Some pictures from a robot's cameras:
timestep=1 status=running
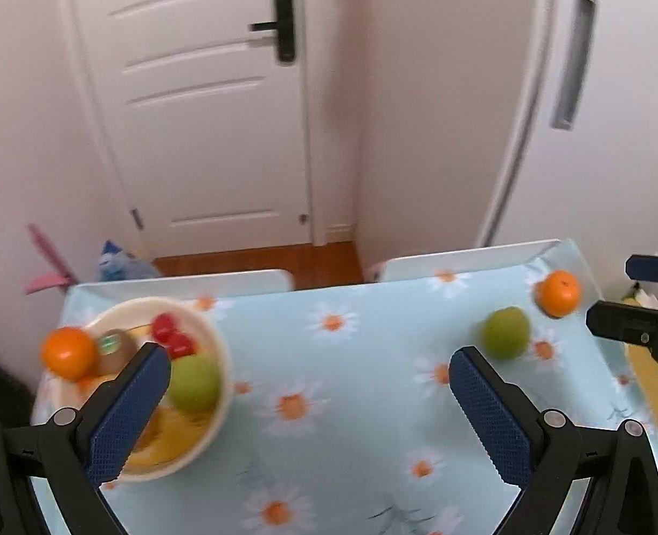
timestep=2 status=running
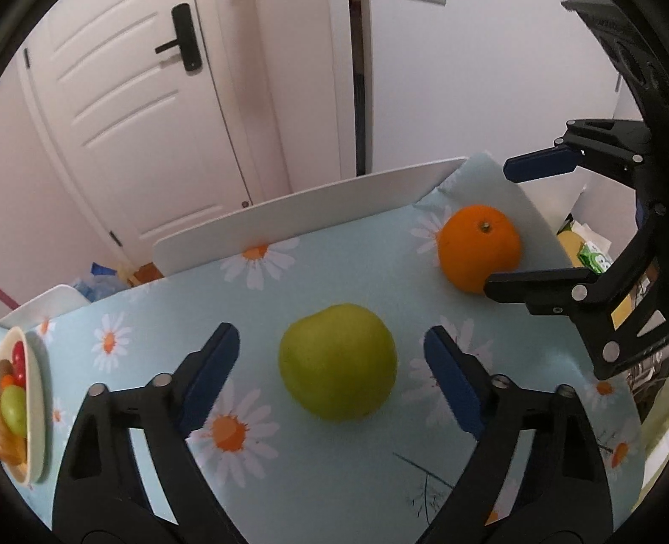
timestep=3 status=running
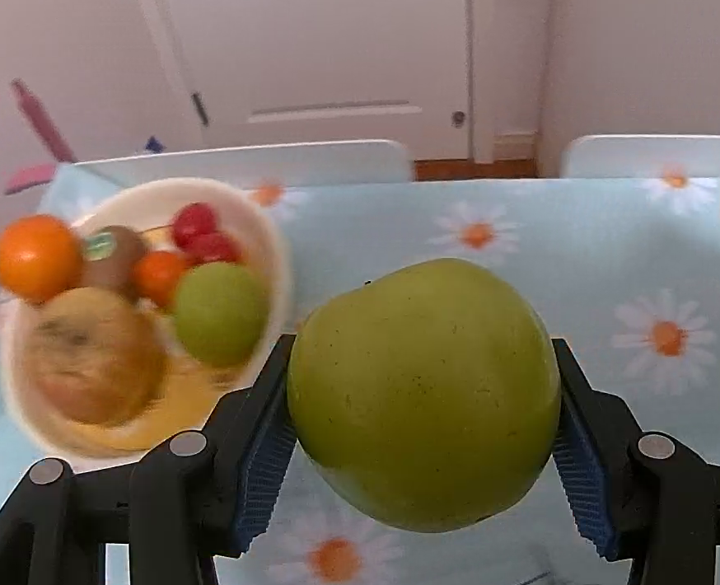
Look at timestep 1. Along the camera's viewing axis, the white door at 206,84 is 91.3cm out.
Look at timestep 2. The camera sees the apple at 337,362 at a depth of 9.5cm.
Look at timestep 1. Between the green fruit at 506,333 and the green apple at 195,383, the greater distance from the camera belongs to the green fruit.
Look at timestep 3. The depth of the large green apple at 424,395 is 7.4cm.
